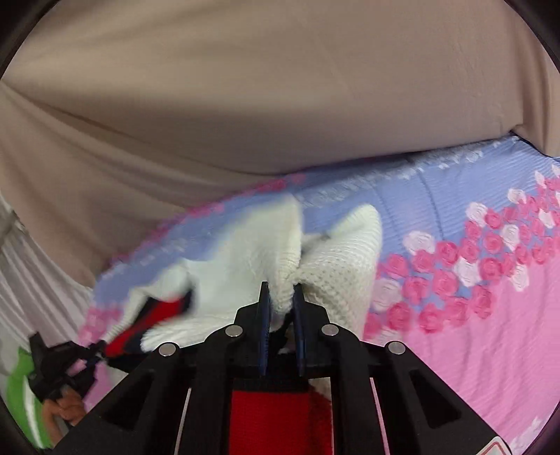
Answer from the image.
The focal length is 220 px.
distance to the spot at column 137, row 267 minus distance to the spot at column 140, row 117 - 24.5 centimetres
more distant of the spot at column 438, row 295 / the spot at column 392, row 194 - The spot at column 392, row 194
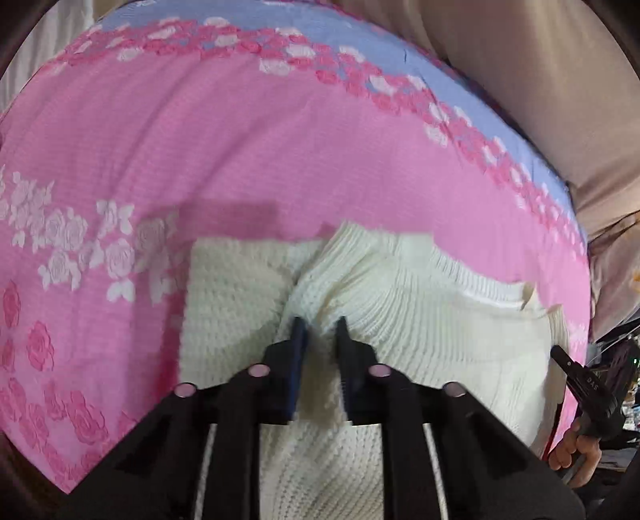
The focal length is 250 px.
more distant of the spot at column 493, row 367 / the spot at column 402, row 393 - The spot at column 493, row 367
